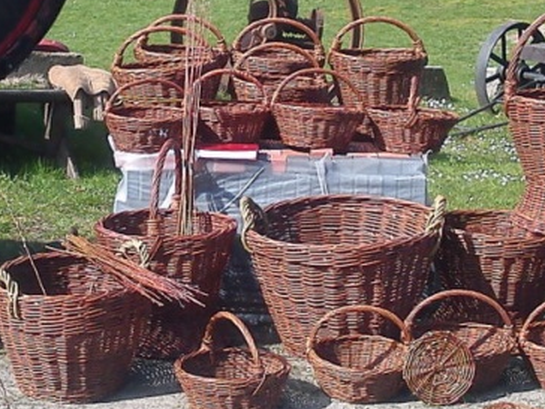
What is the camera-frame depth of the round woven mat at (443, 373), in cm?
474.6
